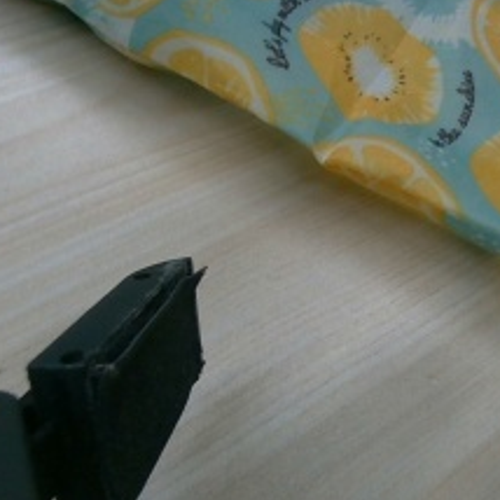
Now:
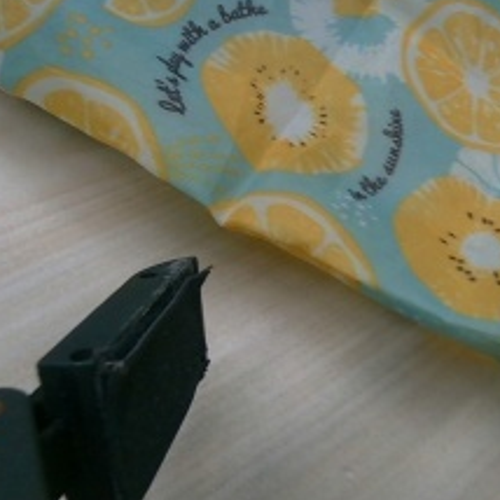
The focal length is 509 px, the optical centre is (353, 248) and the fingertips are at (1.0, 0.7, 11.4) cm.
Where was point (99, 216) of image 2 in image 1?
[208, 163]
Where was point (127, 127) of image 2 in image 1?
[241, 79]
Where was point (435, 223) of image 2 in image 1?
out of view
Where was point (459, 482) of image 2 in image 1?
out of view
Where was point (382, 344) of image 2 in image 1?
[458, 274]
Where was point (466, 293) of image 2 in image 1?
out of view
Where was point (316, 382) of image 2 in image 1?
[402, 305]
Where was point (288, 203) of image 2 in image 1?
[379, 145]
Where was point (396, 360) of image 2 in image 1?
[471, 289]
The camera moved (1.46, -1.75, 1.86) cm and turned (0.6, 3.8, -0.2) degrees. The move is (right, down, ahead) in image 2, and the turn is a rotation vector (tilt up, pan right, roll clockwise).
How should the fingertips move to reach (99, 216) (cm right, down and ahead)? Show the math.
Match in image 1: (208, 163)
Lens distortion: small
Without the rotation = (208, 163) rotated by (-0.6, -3.8, 0.2) degrees = (171, 166)
Disparity in x = 171 - 99 = 72 px
Pixels from centre = 171 - 353 = -182 px
Depth = (focal length * move right - pixels from centre * move ahead) / disparity = (509 * 1.46 - (-182) * 1.86) / 72 = (743.14 - (-338.52)) / 72 = 1081.66 / 72 = 15.0 cm
Right of the camera = (x - centre x) * depth / focal length = (99 - 353) * 15.0 / 509 = -7.5 cm
Down from the camera = (y - centre y) * depth / focal length = (216 - 248) * 15.0 / 509 = -0.9 cm
From the fingertips = (right, down, depth) - fingertips = (-7.5, -0.9, 15.0) - (1.0, 0.7, 11.4) = (-8.5, -1.6, 3.6) cm
Would closing now pinch that exact spot? no
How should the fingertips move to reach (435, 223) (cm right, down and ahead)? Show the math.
Match in image 1: out of view, so can't triangulate
Depth by eye: about 15.5 cm
Right of the camera = (x - centre x) * depth / focal length = (435 - 353) * 15.5 / 509 = 2.5 cm
Down from the camera = (y - centre y) * depth / focal length = (223 - 248) * 15.5 / 509 = -0.8 cm
From the fingertips = (right, down, depth) - fingertips = (2.5, -0.8, 15.5) - (1.0, 0.7, 11.4) = (1.5, -1.5, 4.1) cm
Would closing now pinch that exact spot? no
